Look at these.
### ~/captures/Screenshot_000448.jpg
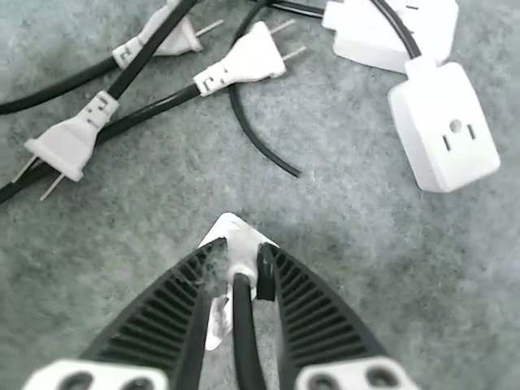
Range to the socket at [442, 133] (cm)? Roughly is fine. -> 15 cm.
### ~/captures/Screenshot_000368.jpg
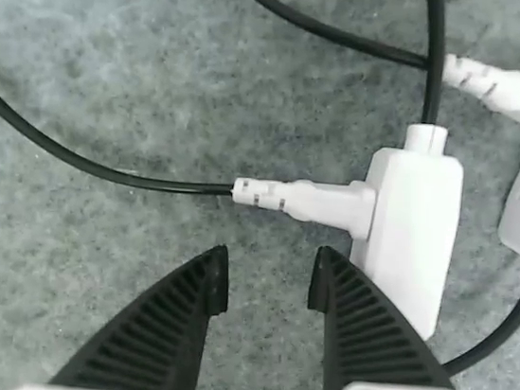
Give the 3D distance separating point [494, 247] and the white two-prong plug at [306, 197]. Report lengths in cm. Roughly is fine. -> 7 cm.
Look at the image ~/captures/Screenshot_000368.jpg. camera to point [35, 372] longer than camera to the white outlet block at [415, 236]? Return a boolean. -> True
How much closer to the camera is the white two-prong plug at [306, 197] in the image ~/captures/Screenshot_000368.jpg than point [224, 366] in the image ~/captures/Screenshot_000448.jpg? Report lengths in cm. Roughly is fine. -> 4 cm.
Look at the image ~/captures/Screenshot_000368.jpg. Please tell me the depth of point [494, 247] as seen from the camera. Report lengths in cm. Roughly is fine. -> 14 cm.
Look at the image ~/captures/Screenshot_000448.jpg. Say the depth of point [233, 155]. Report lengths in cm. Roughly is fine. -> 17 cm.
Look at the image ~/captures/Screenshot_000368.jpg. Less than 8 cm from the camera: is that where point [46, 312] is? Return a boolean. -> False
